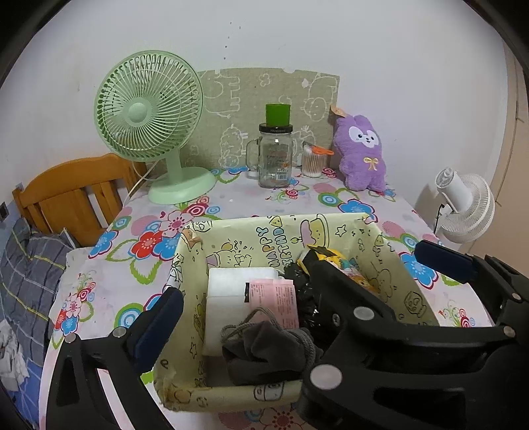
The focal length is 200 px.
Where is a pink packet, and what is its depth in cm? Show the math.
Pixel: (276, 294)
Edges: (250, 305), (296, 302)
Size in pixels = sqrt((296 - 250)**2 + (305 - 302)**2) = 46 px
Real size ~ 3.9 cm
Distance from the camera = focal length * real size / size in pixels = 200 * 3.9 / 46 = 17.0 cm
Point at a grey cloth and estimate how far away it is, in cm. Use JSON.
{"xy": [265, 353], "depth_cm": 9.4}
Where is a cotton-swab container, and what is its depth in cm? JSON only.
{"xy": [314, 155], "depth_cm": 47.1}
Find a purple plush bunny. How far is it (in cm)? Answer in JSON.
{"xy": [362, 164], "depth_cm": 43.3}
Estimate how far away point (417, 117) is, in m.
0.465
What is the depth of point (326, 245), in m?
0.218
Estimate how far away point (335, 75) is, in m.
0.407
